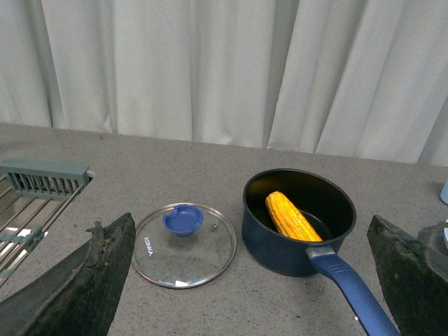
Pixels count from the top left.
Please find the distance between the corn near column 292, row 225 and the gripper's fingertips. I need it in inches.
Looks like 13.1 in.

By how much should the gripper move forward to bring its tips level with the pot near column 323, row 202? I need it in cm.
The pot near column 323, row 202: 31.3 cm.

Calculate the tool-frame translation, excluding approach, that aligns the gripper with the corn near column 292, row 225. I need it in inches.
You'd move 3.7 in right and 8.2 in down.

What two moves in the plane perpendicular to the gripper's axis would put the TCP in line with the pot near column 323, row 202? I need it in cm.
Move 16.2 cm right and 22.0 cm down.

